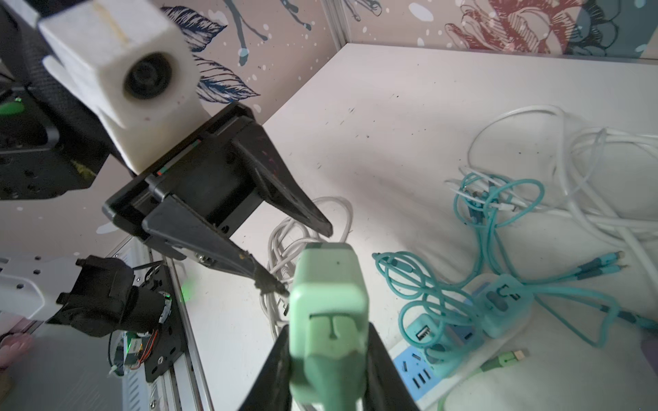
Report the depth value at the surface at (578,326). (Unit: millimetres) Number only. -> 211
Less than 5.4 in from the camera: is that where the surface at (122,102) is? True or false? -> true
